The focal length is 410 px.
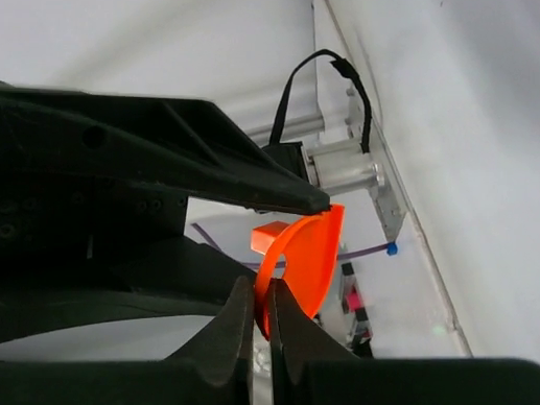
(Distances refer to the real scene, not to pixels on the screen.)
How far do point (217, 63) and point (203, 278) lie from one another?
2.276 feet

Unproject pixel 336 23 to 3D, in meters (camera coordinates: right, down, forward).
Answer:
(0.091, -0.244, 0.571)

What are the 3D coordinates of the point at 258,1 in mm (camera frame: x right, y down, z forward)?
(-19, -332, 694)

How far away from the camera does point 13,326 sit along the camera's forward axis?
146 millimetres

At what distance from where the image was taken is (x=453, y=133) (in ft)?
0.98

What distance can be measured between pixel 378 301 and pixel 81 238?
0.62m

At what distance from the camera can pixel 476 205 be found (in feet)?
0.95

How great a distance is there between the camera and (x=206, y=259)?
185mm

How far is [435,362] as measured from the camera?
0.108ft

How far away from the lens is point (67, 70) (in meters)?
0.76

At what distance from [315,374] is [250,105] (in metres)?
0.90

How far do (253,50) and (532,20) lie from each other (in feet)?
2.09

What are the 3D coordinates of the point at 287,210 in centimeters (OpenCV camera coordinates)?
(0.6, 0.3, 14.4)

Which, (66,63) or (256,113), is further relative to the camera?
(256,113)

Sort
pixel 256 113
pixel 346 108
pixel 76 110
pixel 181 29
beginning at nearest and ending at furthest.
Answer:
pixel 76 110 < pixel 346 108 < pixel 181 29 < pixel 256 113

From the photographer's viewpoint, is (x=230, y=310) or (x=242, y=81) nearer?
(x=230, y=310)

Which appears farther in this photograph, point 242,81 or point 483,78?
point 242,81

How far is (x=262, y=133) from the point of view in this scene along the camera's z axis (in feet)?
2.98

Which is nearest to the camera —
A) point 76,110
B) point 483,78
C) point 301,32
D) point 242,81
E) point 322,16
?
point 76,110

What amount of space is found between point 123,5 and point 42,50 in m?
0.17

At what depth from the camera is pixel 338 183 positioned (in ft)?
1.64

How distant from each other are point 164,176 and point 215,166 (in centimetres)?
1.9

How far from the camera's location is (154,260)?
17.8 centimetres
